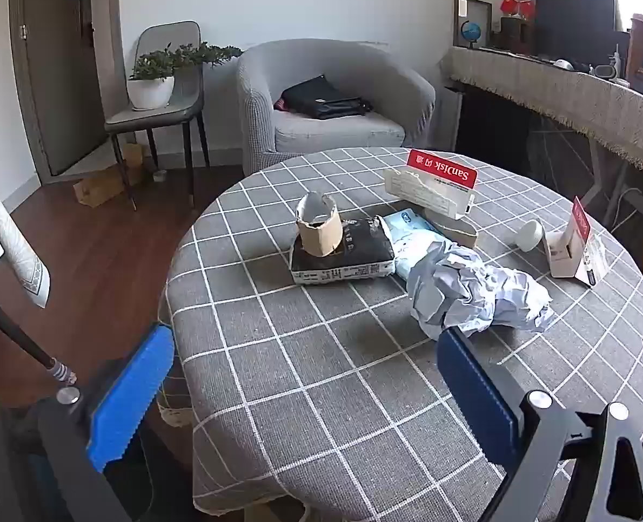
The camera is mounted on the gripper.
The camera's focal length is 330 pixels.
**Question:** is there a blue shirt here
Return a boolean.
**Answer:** False

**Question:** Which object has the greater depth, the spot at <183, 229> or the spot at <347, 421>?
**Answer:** The spot at <183, 229>.

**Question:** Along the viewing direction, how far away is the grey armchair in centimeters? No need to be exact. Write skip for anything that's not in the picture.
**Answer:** 108cm.

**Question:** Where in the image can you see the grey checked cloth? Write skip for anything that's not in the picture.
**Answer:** <332, 394>

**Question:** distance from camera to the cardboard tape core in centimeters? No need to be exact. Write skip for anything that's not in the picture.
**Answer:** 21cm.

